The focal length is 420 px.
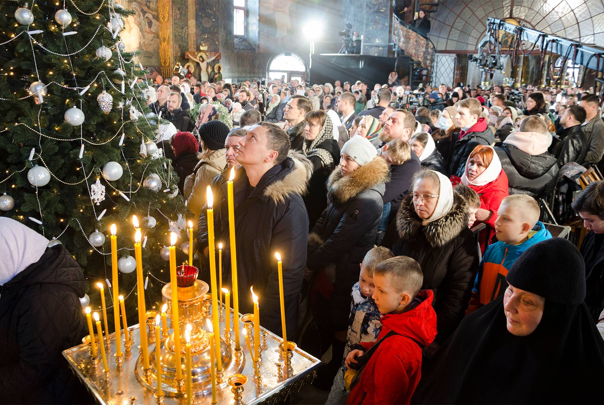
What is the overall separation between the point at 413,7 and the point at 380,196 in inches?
870

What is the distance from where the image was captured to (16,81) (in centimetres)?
242

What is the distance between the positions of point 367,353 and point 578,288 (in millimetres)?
939

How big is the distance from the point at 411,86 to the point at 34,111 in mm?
17343

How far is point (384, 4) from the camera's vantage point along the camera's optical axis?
795 inches

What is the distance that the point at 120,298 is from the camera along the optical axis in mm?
1295

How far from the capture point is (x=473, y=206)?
109 inches

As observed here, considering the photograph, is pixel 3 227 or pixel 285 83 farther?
pixel 285 83

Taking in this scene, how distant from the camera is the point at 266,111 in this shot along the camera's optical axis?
10953 millimetres

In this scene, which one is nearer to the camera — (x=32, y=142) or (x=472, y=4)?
(x=32, y=142)

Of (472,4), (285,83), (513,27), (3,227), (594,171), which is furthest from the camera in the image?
(472,4)

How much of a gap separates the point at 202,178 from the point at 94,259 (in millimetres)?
1107

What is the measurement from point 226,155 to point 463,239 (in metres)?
1.73

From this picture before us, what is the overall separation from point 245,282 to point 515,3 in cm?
2618

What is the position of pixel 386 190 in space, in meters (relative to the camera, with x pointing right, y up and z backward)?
(0.71, 0.10, -3.50)

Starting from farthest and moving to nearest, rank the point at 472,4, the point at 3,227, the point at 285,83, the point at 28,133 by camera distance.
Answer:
1. the point at 472,4
2. the point at 285,83
3. the point at 28,133
4. the point at 3,227

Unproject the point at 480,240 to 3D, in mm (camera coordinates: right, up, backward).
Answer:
(1325, -285, -3096)

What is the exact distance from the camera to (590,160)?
17.9 ft

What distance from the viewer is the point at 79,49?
244 cm

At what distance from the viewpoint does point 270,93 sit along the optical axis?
12.6 metres

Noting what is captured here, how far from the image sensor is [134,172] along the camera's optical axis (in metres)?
2.80

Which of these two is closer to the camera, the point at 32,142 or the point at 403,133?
the point at 32,142

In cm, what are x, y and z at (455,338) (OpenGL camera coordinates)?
(56, -50, -153)
